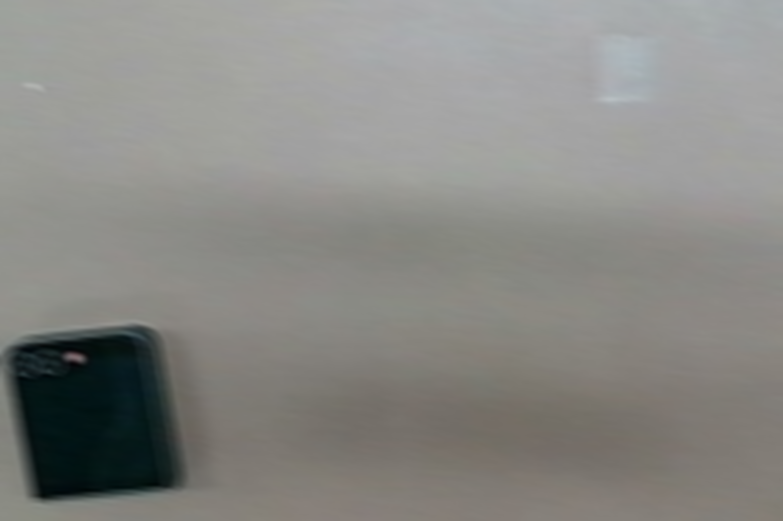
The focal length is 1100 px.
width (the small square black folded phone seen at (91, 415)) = 0.076 meters
